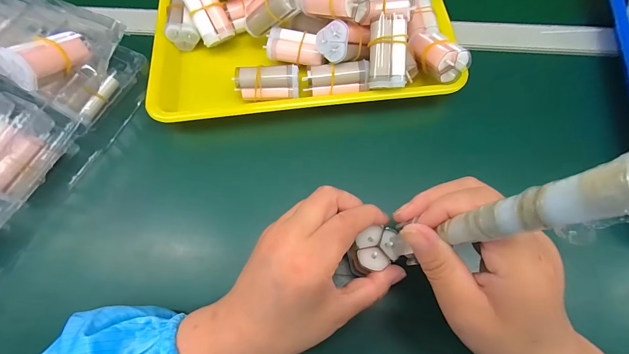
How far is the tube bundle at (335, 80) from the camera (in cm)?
31.3
